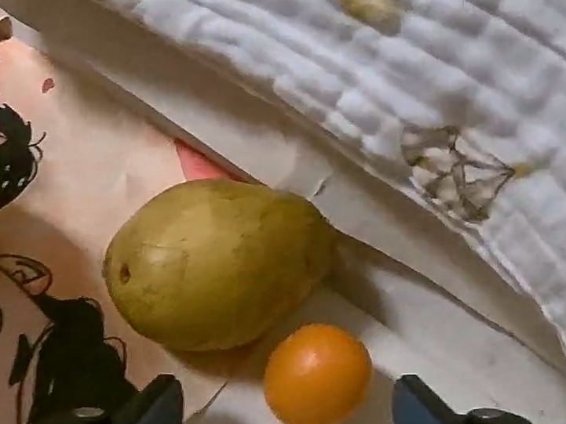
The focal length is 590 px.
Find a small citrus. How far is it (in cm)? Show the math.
Pixel: (319, 376)
Edges: (279, 421), (352, 335)
Size in pixels = sqrt((352 - 279)^2 + (421 - 335)^2) = 113 px
Physical size: about 3.5 cm
Distance = focal length * physical size / size in pixels = 590 * 3.5 / 113 = 18.3 cm
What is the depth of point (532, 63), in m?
0.130
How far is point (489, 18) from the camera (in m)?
0.131
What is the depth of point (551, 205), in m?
0.142
